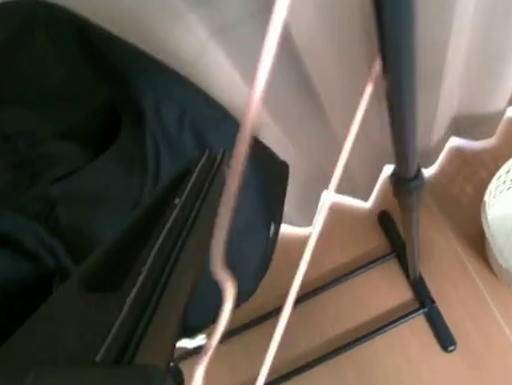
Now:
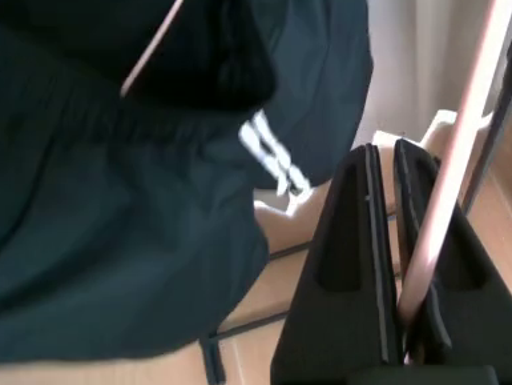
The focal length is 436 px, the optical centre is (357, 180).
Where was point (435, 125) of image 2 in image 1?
[380, 182]
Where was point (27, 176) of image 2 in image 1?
out of view
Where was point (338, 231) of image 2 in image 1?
on the gripper
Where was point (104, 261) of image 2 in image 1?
out of view
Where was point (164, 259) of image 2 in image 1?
out of view
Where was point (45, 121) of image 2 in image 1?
out of view
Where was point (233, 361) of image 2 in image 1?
out of view
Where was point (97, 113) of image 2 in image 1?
out of view
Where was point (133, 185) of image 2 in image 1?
out of view
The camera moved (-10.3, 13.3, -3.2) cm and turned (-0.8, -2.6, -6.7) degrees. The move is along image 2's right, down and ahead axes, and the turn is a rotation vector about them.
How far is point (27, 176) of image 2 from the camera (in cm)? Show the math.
Match in image 1: out of view, so can't triangulate
Estimated depth ≈ 23.4 cm
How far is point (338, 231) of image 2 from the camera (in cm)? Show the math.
Match in image 1: it moves with the camera, so can't triangulate
Estimated depth ≈ 10.5 cm
